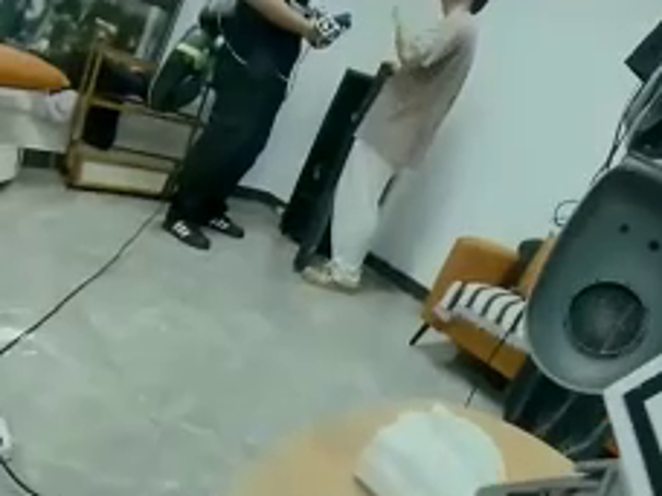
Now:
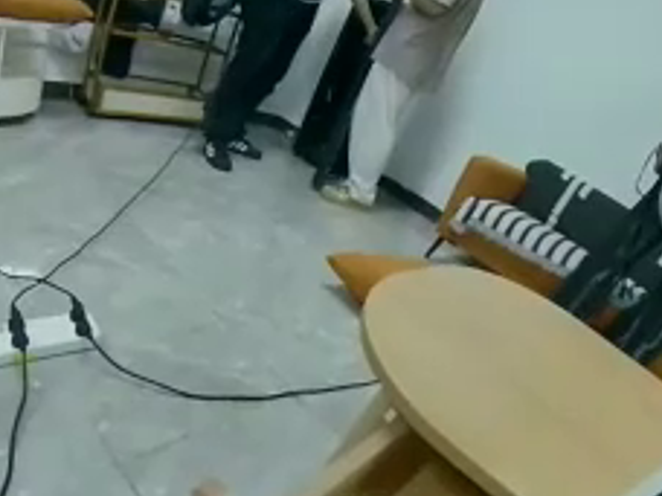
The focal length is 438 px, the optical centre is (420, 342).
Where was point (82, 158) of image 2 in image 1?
[47, 232]
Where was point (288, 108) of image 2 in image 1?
[276, 184]
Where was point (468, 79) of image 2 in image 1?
[458, 156]
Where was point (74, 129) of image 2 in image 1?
[48, 200]
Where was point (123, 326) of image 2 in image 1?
[42, 435]
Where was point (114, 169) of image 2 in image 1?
[77, 247]
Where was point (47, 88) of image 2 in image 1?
[27, 156]
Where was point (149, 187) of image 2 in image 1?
[109, 268]
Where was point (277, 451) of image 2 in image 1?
out of view
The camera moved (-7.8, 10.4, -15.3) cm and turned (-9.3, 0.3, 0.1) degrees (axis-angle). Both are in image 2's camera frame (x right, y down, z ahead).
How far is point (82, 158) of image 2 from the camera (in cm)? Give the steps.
Match in image 1: (47, 232)
Lens distortion: too large to triangulate
Depth by eye ≈ 134.1 cm
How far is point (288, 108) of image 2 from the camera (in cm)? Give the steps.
Match in image 1: (276, 184)
Lens distortion: too large to triangulate
Depth by eye ≈ 284.7 cm
